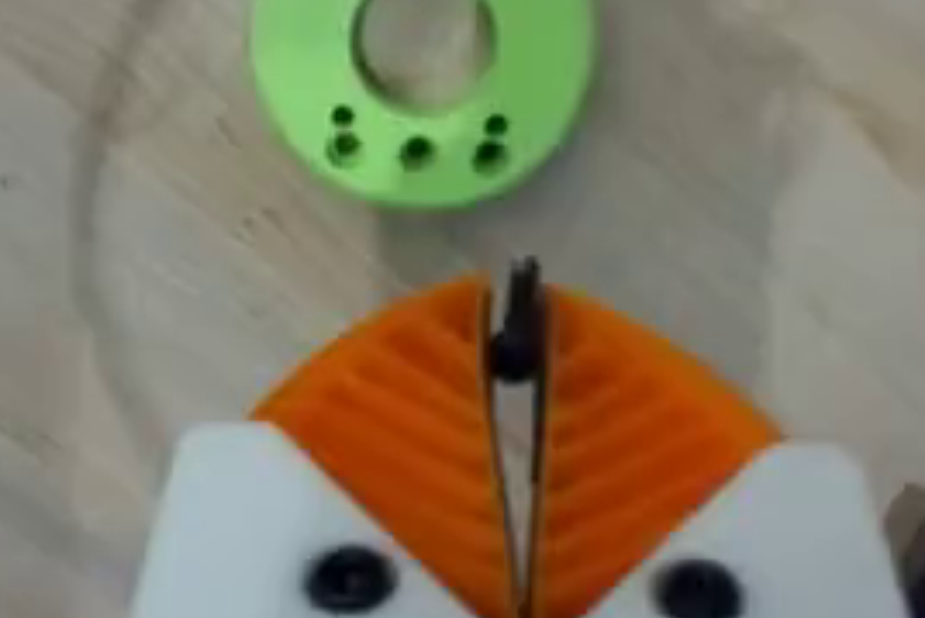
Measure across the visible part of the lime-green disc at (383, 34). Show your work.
True size ≈ 8.7 cm
Edges: (250, 34), (591, 34)
Size in the image = 591 − 250 = 341 px
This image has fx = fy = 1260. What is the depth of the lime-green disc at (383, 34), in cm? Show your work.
Distance = focal length × true size / size in the image = 1260 × 8.7 / 341 = 32.1 cm
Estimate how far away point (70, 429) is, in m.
0.369
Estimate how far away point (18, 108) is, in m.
0.341
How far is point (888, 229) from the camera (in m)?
0.368
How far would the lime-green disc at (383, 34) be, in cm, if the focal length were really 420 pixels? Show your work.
Distance = focal length × true size / size in the image = 420 × 8.7 / 341 = 10.7 cm
